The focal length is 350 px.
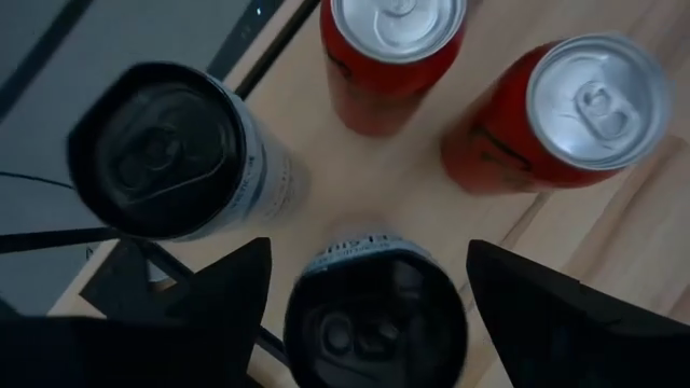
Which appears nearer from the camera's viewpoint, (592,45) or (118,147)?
(118,147)

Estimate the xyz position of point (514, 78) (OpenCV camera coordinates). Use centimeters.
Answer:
(7.0, -5.0, 14.5)

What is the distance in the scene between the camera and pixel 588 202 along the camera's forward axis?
300 mm

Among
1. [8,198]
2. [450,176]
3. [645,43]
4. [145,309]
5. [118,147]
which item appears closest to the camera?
[145,309]

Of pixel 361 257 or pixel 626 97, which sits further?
pixel 626 97

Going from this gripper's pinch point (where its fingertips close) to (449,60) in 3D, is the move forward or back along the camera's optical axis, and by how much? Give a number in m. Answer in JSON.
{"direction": "forward", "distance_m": 0.039}

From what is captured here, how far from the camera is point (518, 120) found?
14.1 centimetres

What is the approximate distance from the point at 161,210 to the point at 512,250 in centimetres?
28.2

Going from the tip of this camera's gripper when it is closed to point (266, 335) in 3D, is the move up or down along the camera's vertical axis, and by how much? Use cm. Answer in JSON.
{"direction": "down", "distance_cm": 8.5}

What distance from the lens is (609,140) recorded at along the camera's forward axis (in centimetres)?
13.5

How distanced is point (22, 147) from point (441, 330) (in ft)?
5.191

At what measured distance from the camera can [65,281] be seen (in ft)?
3.822

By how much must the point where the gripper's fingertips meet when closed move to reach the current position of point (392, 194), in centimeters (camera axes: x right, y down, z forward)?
(2.3, -2.1, 14.8)

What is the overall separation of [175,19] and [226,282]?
139.2 cm

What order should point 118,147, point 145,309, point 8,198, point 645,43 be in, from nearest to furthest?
point 145,309, point 118,147, point 645,43, point 8,198

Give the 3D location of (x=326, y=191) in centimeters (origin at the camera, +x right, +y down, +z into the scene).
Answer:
(-1.6, -0.4, 25.9)

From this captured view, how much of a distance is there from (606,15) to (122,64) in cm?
137.3

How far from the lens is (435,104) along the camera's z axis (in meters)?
0.258

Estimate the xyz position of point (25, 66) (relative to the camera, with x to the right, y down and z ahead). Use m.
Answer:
(-1.104, -0.450, 1.185)

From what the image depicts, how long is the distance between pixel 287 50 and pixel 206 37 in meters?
1.102

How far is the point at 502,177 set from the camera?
177 mm

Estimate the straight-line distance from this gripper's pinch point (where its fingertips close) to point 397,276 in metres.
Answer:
0.009

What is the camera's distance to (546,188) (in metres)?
0.162

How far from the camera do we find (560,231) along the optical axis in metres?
0.300

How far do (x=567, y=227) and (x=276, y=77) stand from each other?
0.273 m

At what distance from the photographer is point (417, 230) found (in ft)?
0.841
